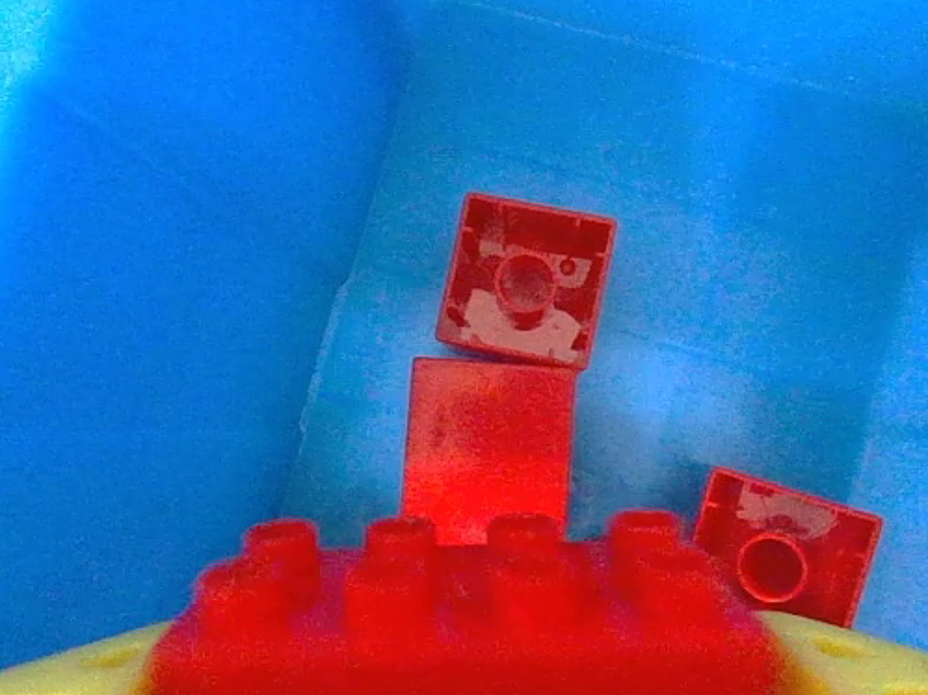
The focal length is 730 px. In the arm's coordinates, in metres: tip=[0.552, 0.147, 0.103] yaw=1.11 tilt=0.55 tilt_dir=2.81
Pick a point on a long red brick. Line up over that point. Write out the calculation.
Long red brick: pixel (465, 656)
Spot straight below the gripper: (475, 652)
Offset right in the picture ≈ 0.000 m
Offset up in the picture ≈ 0.006 m
Picture right, in the arm's axes = (cos(yaw), sin(yaw)) = (cos(1.11), sin(1.11)) = (0.445, 0.896)
Picture up, in the arm's axes = (-sin(yaw), cos(yaw)) = (-0.896, 0.445)
Move = offset right × picture right + offset up × picture up = 0.000 × (0.445, 0.896) + 0.006 × (-0.896, 0.445) = (-0.005, 0.003) m
New position = tip + move = (0.552, 0.147) + (-0.005, 0.003) = (0.547, 0.150) m
Length of the move = √((-0.005)² + 0.003²) = 0.006 m
Lined up before moving (within 0.02 m)? 0.006 < 0.02, so yes
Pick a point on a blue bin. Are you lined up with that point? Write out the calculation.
Blue bin: pixel (112, 264)
Spot straight below the gripper: (475, 652)
Offset right in the picture ≈ -0.048 m
Offset up in the picture ≈ 0.052 m
Picture right, in the arm's axes = (cos(yaw), sin(yaw)) = (cos(1.11), sin(1.11)) = (0.445, 0.896)
Picture up, in the arm's axes = (-sin(yaw), cos(yaw)) = (-0.896, 0.445)
Move = offset right × picture right + offset up × picture up = -0.048 × (0.445, 0.896) + 0.052 × (-0.896, 0.445) = (-0.068, -0.020) m
New position = tip + move = (0.552, 0.147) + (-0.068, -0.020) = (0.484, 0.127) m
Length of the move = √((-0.068)² + (-0.020)²) = 0.071 m
Lined up (within 0.02 m)? 0.071 ≥ 0.02, so no
